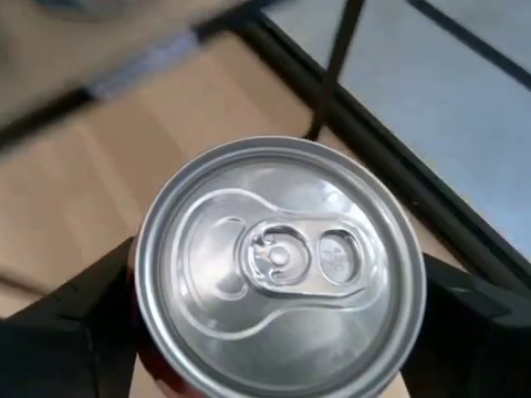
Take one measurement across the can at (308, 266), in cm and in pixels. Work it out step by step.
True span: about 5.5 cm
Endpoints: (135, 266), (423, 266)
Span in pixels = 423 - 135 = 288 px
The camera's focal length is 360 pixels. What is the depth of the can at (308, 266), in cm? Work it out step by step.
Distance = focal length * true span / span in pixels = 360 * 5.5 / 288 = 6.9 cm
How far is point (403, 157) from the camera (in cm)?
24.2
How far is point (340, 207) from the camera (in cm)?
7.2
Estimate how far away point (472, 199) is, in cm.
112.5
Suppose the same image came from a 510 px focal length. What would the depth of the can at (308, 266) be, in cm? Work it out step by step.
Distance = focal length * true span / span in pixels = 510 * 5.5 / 288 = 9.7 cm
